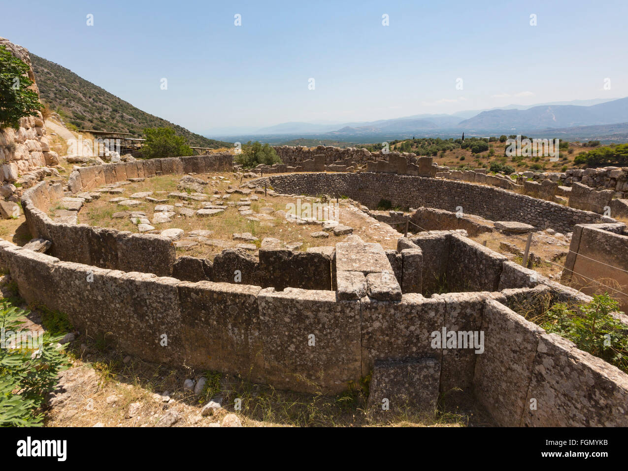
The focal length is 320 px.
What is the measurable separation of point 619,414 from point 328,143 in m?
63.0

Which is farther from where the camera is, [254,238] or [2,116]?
[2,116]

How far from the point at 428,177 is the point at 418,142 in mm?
48269

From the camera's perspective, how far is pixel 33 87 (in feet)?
50.5

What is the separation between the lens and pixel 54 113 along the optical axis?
83.5ft

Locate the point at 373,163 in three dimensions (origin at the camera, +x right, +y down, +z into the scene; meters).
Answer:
(4.38, -5.37, 23.48)

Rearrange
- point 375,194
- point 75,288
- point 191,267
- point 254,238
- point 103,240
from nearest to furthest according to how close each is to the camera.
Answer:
point 75,288 < point 191,267 < point 103,240 < point 254,238 < point 375,194

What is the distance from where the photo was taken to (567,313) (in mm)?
3704

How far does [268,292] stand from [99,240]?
491cm

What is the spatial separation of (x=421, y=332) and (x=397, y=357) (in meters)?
0.41

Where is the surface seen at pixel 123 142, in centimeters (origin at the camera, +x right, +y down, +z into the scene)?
(-1711, -840, 2825)

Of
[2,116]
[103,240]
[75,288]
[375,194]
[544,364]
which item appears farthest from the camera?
[375,194]

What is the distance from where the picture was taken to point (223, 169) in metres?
21.9

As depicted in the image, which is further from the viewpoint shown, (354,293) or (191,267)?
(191,267)

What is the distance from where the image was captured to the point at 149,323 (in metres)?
4.30

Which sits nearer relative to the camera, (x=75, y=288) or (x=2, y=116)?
(x=75, y=288)

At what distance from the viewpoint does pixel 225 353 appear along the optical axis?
411cm

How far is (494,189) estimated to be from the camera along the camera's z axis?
16.8m

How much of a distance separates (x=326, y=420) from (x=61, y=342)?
13.6 feet

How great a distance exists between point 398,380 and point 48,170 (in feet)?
58.1

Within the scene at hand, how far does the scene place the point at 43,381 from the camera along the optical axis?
3.68 m

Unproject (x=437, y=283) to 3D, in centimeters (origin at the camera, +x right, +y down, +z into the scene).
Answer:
(245, 95, 629)

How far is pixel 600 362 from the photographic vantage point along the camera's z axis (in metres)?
2.74
